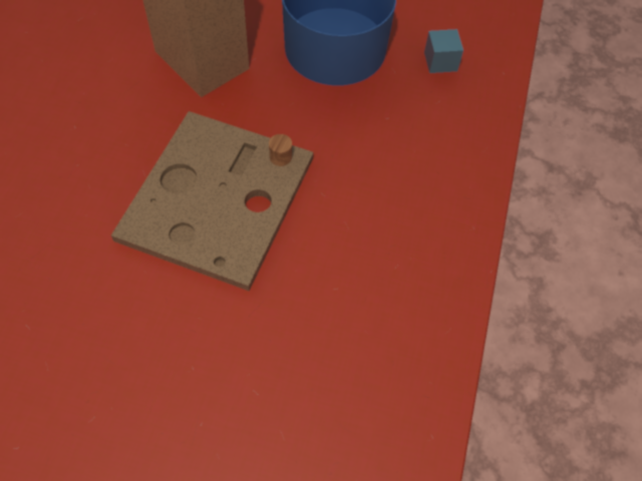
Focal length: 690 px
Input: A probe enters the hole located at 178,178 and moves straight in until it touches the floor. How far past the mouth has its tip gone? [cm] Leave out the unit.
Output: 0.9
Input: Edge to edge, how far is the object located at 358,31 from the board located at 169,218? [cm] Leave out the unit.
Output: 11.1
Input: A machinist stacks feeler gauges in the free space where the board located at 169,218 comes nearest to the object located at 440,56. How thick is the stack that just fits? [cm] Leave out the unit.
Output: 20.2
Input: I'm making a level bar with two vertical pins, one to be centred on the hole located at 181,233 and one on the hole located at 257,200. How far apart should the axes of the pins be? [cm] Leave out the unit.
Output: 9.0
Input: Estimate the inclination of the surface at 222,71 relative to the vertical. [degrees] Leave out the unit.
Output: 0
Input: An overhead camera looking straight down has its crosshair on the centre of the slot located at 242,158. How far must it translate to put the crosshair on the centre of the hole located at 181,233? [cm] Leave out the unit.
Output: 11.6
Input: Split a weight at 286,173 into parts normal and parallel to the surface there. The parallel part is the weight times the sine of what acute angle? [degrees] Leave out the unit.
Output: 0
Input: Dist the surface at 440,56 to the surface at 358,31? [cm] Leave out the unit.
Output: 11.9
